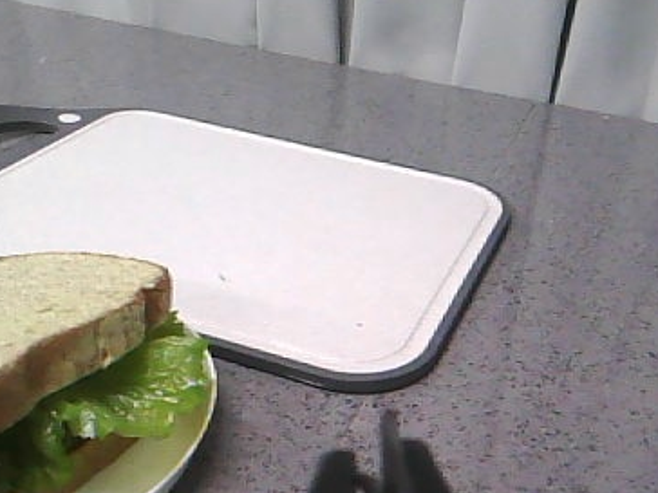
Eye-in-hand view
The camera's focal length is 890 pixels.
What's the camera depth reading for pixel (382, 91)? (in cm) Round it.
approximately 77 cm

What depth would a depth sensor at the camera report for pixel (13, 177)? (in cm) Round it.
approximately 57 cm

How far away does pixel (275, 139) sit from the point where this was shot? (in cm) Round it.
approximately 65 cm

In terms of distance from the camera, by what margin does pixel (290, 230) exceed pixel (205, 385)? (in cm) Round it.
approximately 19 cm

